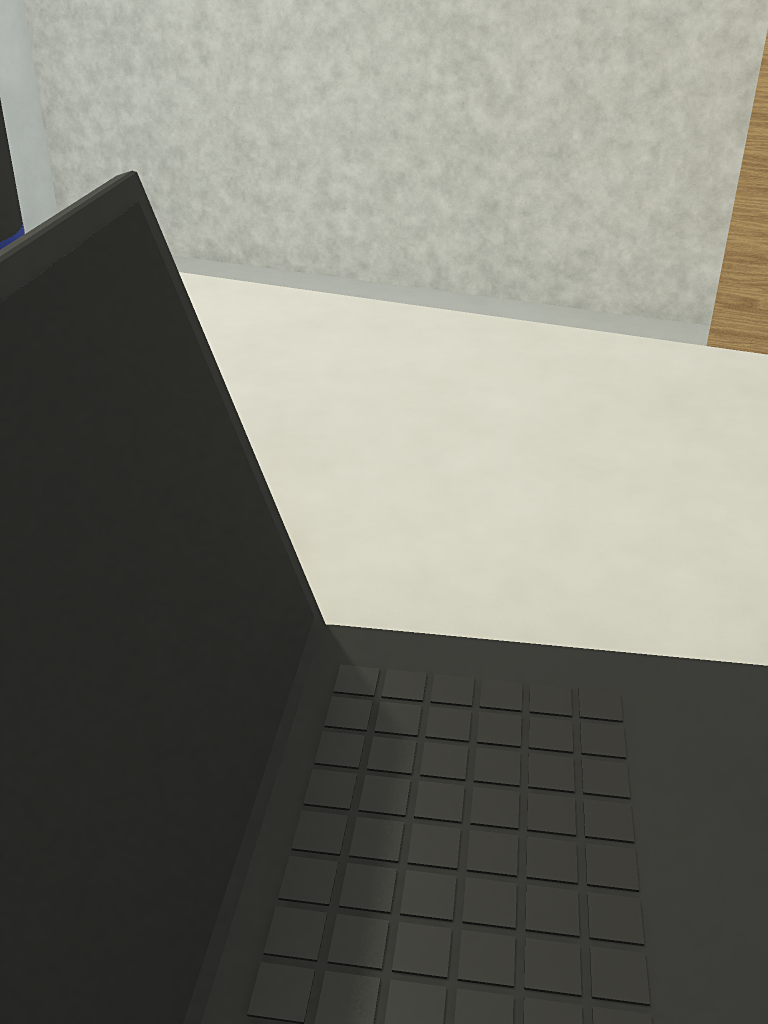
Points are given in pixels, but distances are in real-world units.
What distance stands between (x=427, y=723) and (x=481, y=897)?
0.077 meters

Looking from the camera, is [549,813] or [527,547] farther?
[527,547]

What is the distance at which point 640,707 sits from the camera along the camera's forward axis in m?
0.381

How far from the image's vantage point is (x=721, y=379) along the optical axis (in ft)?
2.214

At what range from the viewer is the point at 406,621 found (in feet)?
1.460

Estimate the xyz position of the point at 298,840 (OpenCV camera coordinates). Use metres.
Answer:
(-0.028, 0.108, 0.325)

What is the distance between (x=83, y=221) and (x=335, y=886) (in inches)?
8.57

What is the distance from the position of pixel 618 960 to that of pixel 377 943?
7.1 centimetres

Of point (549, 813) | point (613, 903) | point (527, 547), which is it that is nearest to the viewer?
point (613, 903)

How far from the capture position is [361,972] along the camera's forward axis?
0.286m

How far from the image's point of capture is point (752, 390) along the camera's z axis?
66.0 centimetres

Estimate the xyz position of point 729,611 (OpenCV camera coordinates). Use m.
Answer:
(0.158, 0.046, 0.454)

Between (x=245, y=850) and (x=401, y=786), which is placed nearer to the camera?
(x=245, y=850)

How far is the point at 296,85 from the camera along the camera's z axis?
3.468 metres

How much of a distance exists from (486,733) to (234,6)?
11.769ft

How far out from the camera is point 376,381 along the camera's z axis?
0.666 metres

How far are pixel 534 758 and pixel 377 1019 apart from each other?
11.3cm

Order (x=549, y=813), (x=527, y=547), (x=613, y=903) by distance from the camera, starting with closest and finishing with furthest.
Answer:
1. (x=613, y=903)
2. (x=549, y=813)
3. (x=527, y=547)

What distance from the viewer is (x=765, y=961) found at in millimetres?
290

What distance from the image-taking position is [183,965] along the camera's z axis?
26.9 centimetres

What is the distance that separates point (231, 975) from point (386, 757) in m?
0.096

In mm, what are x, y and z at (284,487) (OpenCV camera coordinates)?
(-55, -14, 545)

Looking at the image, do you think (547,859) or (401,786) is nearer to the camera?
(547,859)
